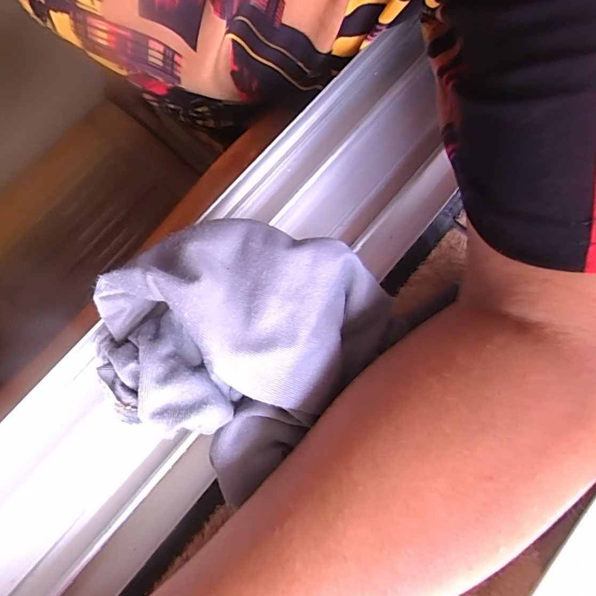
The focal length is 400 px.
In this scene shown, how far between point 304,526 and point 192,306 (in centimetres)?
8.1

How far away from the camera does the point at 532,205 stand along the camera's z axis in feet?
0.414

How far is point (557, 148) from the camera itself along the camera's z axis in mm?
117

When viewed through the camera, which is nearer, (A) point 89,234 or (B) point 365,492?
(B) point 365,492

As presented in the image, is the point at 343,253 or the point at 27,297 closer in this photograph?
the point at 343,253

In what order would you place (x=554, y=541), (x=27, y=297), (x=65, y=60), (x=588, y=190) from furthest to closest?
1. (x=65, y=60)
2. (x=27, y=297)
3. (x=554, y=541)
4. (x=588, y=190)

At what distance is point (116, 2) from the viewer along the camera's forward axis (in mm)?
226

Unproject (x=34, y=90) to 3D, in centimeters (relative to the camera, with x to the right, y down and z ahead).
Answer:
(-98.4, -77.5, 151.8)

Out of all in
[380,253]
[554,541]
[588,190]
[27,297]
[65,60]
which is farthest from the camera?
[65,60]

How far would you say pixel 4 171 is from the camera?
1489 mm

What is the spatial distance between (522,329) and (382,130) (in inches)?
5.26

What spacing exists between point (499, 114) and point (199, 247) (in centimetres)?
11.4

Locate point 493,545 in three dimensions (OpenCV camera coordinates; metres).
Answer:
(0.059, 0.074, 0.118)

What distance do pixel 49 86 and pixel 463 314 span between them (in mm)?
1869

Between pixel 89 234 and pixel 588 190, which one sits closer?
pixel 588 190

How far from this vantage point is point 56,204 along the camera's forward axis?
966 mm

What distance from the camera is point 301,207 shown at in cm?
20.4

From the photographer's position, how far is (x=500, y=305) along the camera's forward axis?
0.448 feet

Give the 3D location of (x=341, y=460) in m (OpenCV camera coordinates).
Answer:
(0.015, 0.054, 0.131)

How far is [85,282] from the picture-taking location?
929 millimetres

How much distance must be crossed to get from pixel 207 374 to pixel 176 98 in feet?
0.937

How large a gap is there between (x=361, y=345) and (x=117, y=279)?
0.106 metres

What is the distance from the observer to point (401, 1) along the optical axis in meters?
0.166
